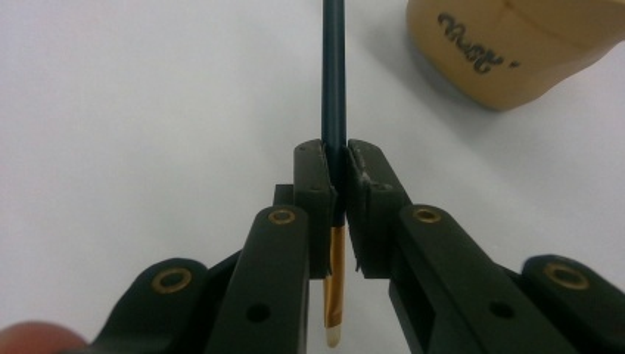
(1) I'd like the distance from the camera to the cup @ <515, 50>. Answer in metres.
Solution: The camera sees the cup @ <515, 50> at a depth of 0.124 m.
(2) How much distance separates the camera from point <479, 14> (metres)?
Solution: From the viewpoint of this photo, point <479, 14> is 0.123 m away.
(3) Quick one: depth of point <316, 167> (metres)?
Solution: The camera sees point <316, 167> at a depth of 0.094 m.
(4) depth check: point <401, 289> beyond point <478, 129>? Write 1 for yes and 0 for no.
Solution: 0
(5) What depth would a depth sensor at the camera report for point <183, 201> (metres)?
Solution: The estimated depth of point <183, 201> from the camera is 0.156 m.
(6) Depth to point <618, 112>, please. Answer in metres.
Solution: By my estimate, point <618, 112> is 0.166 m from the camera.
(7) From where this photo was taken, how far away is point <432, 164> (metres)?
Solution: In this image, the depth of point <432, 164> is roughly 0.160 m.
